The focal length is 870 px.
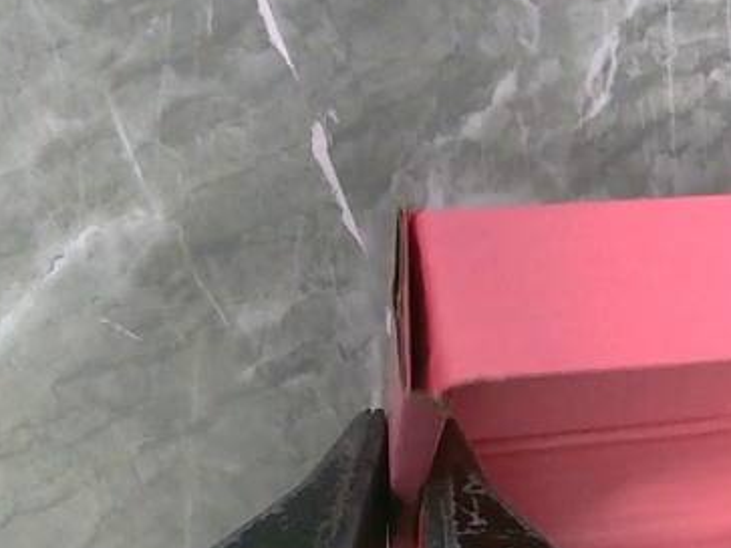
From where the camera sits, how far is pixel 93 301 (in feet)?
0.56

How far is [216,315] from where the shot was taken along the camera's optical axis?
0.564 feet

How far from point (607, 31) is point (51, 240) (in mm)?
124

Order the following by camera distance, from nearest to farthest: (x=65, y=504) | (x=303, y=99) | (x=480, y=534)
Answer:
(x=480, y=534) → (x=65, y=504) → (x=303, y=99)

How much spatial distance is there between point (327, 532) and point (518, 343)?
2.9cm

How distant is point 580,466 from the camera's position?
0.17 m

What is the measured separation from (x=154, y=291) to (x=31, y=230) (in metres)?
0.03

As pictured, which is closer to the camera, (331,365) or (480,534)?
(480,534)

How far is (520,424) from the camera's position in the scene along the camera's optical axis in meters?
0.16

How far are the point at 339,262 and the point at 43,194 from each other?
5.8cm

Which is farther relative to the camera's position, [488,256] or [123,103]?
[123,103]

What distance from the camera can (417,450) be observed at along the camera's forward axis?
0.358 feet

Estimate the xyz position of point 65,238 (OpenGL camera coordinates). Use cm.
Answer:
(-5.7, 0.6, -17.3)

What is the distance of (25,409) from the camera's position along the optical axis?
0.544 ft

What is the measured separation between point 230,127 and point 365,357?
0.176ft

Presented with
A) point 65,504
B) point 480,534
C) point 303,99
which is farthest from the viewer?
point 303,99

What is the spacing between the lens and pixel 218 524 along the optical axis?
163 millimetres

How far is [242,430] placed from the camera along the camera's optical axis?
167mm

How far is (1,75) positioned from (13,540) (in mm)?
89

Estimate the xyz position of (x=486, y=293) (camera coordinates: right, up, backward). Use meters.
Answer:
(0.014, -0.002, -0.096)

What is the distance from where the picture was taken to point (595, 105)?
0.612 feet

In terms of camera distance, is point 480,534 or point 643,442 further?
point 643,442

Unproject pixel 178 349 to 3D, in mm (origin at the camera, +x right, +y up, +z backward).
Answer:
(-35, -15, -170)
